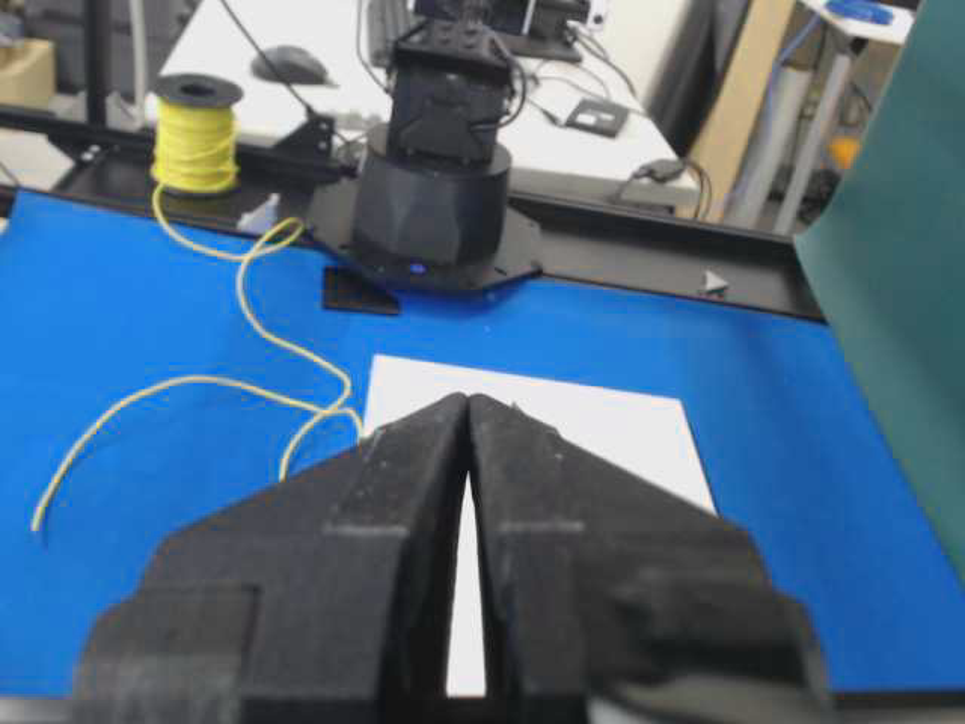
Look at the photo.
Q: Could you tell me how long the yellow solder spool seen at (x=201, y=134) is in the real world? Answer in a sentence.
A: It comes to about 10.6 cm.
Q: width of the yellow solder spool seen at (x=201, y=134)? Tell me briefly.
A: 6.6 cm
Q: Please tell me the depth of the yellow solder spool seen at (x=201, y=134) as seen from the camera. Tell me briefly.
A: Approximately 83.1 cm.
